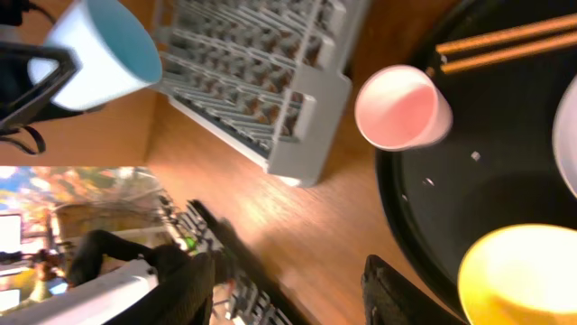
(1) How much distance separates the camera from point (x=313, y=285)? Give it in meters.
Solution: 0.443 meters
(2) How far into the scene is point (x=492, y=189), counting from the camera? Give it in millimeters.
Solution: 284 millimeters
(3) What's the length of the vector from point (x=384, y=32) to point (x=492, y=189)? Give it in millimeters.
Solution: 224 millimeters
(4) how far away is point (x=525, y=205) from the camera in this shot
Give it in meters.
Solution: 0.266 meters
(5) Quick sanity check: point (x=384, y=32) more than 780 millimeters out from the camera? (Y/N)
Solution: N
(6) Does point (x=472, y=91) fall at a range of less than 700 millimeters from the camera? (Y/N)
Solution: Y
